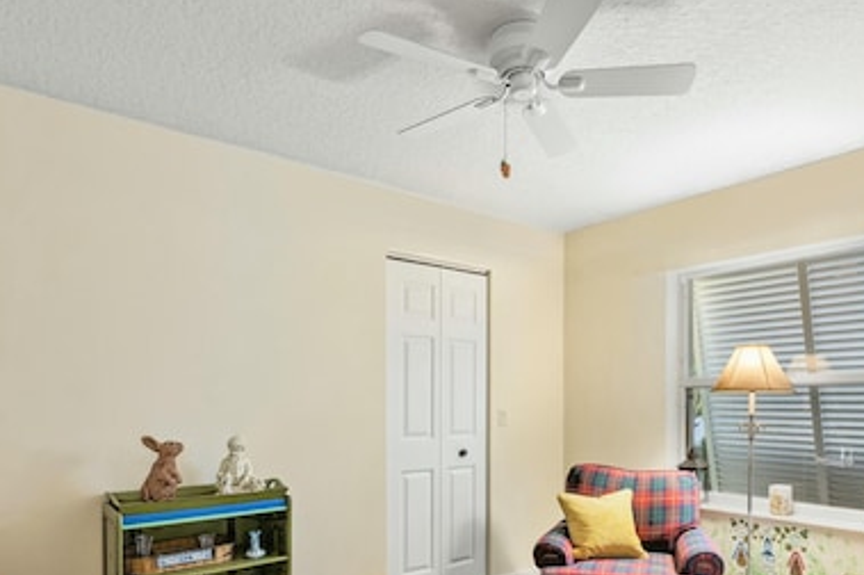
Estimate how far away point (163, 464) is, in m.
2.672
